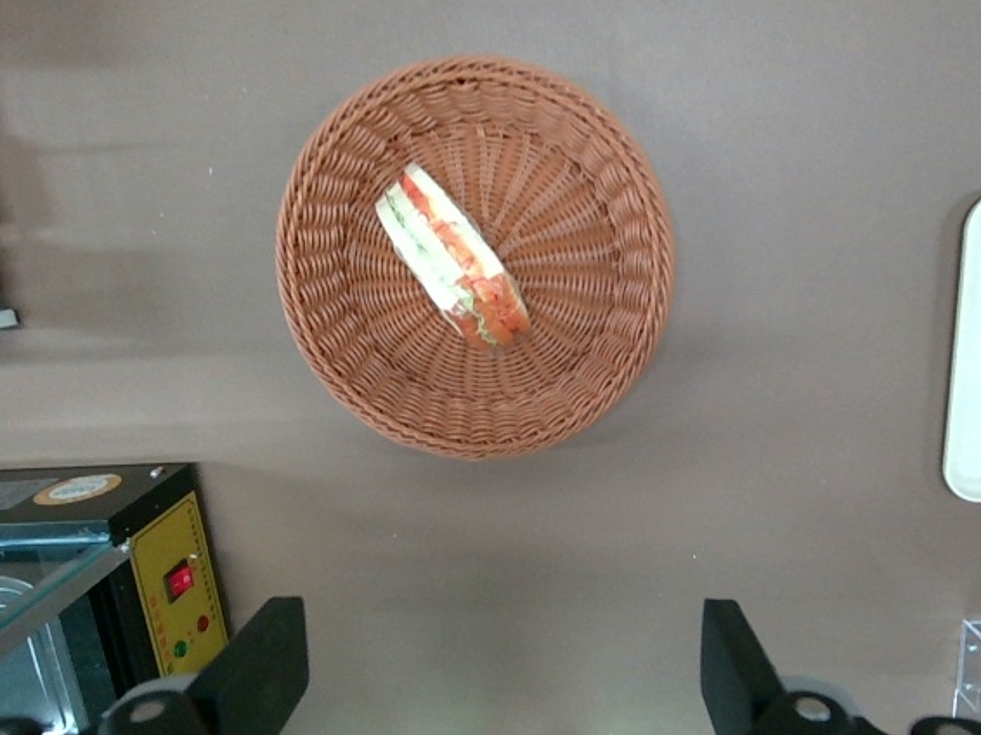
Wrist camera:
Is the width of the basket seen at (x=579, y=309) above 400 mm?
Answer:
no
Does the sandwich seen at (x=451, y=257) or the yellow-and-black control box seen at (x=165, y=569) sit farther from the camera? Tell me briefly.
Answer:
The farther one is the yellow-and-black control box.
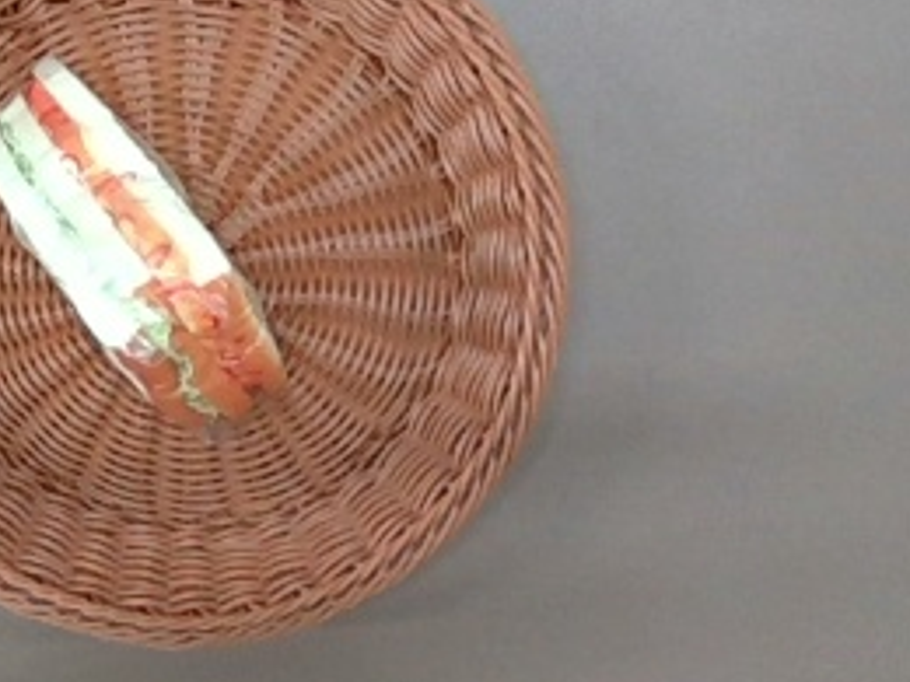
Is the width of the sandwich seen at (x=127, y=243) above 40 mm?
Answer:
yes
